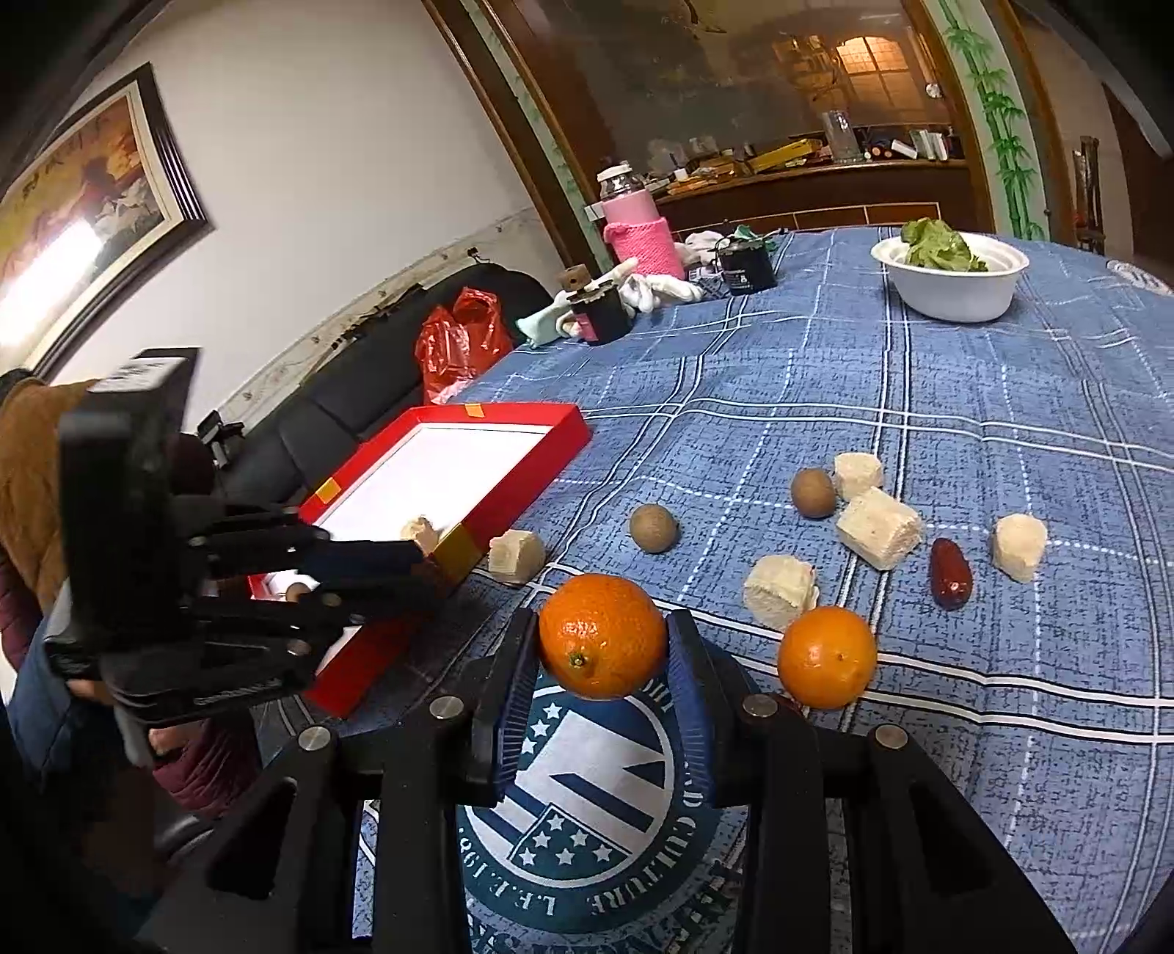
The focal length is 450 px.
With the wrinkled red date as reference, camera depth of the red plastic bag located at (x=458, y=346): farther.
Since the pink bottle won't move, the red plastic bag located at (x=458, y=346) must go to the right in the image to meet it.
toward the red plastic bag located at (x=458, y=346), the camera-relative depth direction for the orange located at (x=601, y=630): farther
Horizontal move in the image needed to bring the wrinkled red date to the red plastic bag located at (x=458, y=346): left.
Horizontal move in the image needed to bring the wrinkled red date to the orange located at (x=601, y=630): left.
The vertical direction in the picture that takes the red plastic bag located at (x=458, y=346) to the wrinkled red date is down.
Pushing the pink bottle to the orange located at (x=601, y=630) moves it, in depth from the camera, closer
